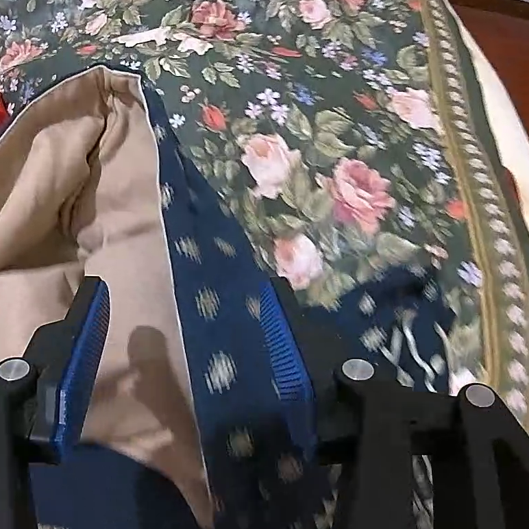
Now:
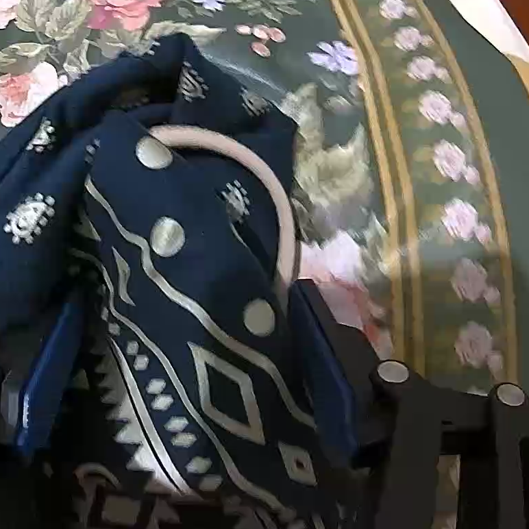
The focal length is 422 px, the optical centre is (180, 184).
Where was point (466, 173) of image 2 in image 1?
[523, 349]
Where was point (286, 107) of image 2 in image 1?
[446, 302]
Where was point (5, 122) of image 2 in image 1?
[281, 275]
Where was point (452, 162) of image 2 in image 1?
[518, 343]
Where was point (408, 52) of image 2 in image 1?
[506, 277]
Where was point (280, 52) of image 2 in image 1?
[444, 266]
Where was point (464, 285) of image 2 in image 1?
[512, 401]
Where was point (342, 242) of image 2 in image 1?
[465, 373]
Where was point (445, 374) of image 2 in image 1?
hidden
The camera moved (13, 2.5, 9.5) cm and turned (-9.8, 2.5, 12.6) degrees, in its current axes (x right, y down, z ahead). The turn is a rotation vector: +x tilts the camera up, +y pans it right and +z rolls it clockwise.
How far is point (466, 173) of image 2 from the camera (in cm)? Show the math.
In image 1: (523, 349)
Lens distortion: too large to triangulate
Depth ~ 10.4 cm
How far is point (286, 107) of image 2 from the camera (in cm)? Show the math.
In image 1: (446, 302)
Lens distortion: too large to triangulate
Depth ~ 14.0 cm
